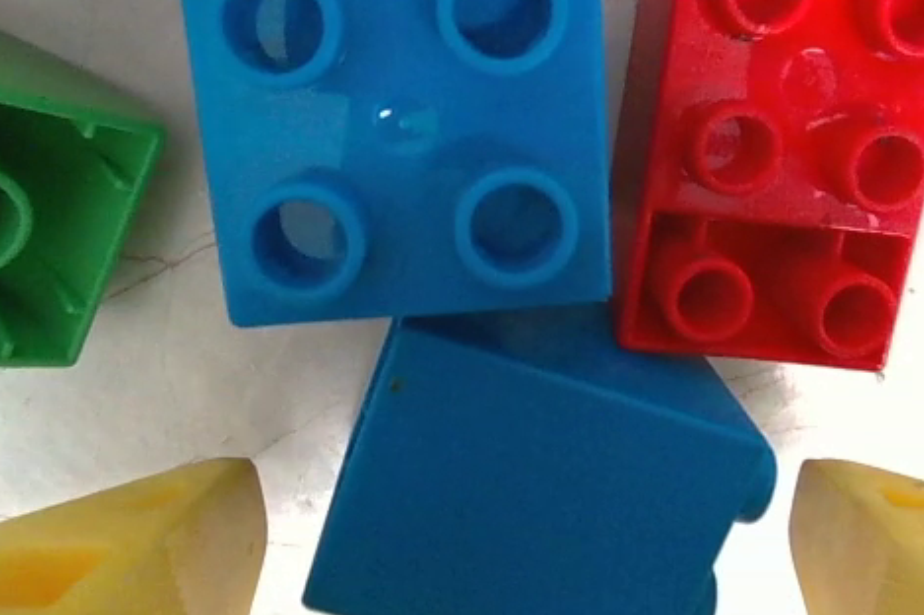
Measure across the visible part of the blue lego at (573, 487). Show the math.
Real span ≈ 3.9 cm
Endpoints: (354, 429), (729, 529)
Apparent span = √((729 − 354)² + (529 − 429)²) = 388 px
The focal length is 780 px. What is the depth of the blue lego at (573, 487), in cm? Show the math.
Distance = focal length × real span / apparent span = 780 × 3.9 / 388 = 7.8 cm
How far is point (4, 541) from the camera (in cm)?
6.9
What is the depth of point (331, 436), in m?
0.106
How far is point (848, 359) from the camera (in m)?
0.086
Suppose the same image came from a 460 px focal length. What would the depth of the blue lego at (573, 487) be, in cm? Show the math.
Distance = focal length × real span / apparent span = 460 × 3.9 / 388 = 4.6 cm
